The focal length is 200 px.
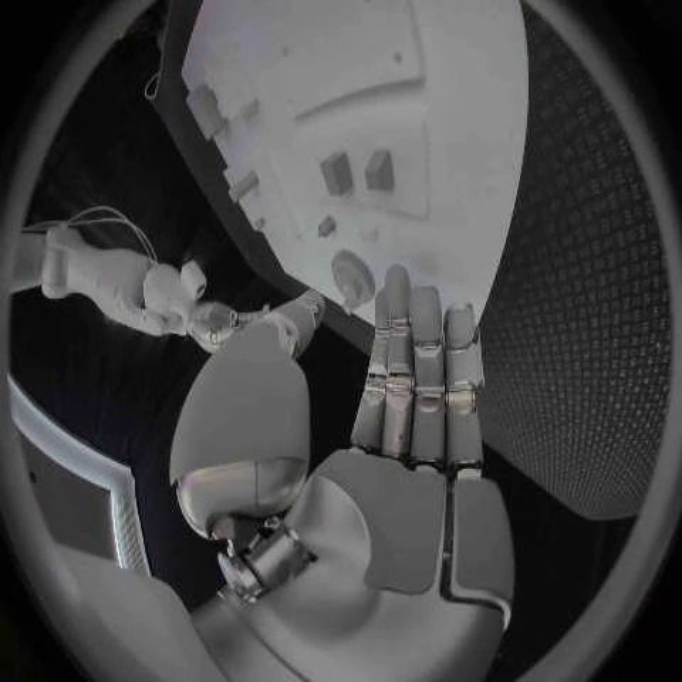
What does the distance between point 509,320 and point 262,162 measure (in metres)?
0.271

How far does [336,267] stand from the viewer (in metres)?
0.205

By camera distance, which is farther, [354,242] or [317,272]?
[317,272]

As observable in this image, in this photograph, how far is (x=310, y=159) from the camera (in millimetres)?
135

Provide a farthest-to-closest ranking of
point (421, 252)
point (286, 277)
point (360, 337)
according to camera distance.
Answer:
point (286, 277) > point (360, 337) > point (421, 252)

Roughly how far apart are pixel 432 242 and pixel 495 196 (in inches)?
2.07

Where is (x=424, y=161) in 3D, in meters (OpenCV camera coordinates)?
(0.044, -0.080, 0.084)

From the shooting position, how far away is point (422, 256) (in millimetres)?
136

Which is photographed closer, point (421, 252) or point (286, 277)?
point (421, 252)

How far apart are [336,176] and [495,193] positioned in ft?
0.317

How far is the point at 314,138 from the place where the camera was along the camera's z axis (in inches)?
4.61

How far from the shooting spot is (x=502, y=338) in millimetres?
131

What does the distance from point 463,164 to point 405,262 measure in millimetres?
82

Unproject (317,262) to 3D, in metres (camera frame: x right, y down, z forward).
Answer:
(-0.035, -0.086, 0.251)

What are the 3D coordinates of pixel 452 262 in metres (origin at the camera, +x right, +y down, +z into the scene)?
(0.077, -0.045, 0.120)

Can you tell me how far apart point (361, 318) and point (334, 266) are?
95mm

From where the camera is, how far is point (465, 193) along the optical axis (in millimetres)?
83

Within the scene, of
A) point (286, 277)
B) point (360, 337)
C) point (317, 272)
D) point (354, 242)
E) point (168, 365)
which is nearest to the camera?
point (354, 242)

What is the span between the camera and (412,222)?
121 millimetres

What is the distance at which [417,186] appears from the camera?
9.9 cm

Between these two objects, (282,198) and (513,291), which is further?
(282,198)

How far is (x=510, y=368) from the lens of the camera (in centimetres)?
14.0
